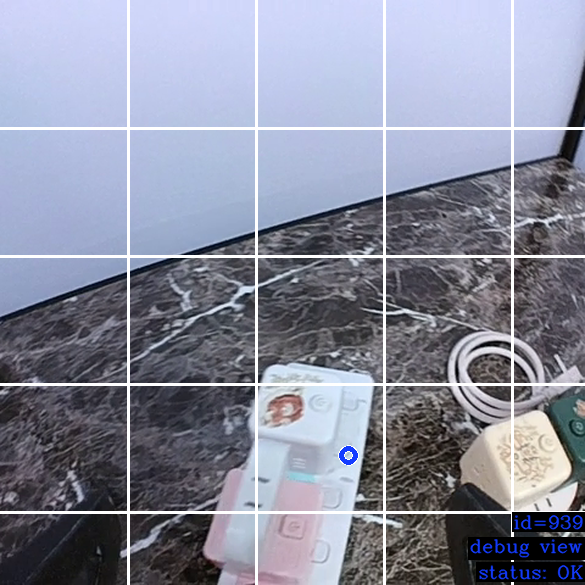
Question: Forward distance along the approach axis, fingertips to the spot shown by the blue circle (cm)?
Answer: about 16.1 cm

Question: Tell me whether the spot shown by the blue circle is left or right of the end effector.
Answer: right

